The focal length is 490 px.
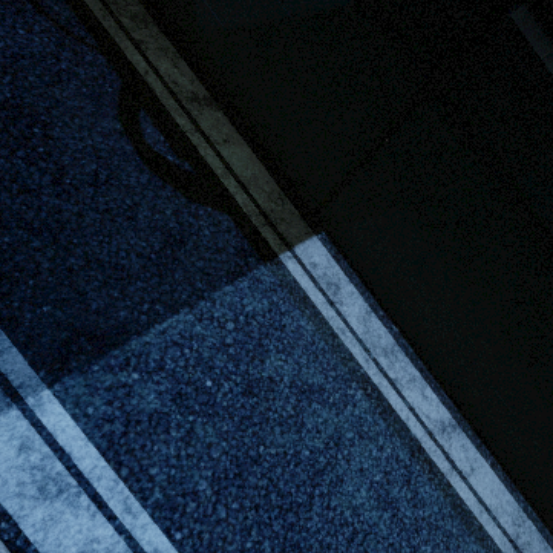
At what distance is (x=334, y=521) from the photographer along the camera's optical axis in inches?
175

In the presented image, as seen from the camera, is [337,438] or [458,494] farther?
[458,494]

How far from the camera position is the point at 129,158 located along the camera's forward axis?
17.9 ft

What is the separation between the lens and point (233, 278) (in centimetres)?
533

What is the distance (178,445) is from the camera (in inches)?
165

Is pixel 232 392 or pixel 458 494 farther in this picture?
pixel 458 494

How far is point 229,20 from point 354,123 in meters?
1.93

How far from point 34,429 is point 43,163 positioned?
8.22 ft

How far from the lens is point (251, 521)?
13.5 ft

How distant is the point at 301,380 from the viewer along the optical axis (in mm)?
5082

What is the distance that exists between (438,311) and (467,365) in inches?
29.5

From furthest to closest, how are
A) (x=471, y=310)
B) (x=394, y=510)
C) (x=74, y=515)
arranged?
1. (x=471, y=310)
2. (x=394, y=510)
3. (x=74, y=515)

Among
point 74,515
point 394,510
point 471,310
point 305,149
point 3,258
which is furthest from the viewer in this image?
point 305,149

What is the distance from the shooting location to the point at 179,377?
14.8ft

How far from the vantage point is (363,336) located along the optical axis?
19.0 feet

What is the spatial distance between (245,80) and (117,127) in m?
1.65

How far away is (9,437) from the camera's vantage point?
3678 mm

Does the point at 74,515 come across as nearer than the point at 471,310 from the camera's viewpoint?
Yes

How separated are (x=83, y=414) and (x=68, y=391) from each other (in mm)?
223

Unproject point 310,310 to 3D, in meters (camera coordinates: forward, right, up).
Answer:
(5.61, 0.40, -0.41)

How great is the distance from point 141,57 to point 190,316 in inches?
129

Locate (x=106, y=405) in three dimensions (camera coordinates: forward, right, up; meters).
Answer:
(4.09, -1.40, -1.09)

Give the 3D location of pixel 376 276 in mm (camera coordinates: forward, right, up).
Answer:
(6033, 1248, -28)
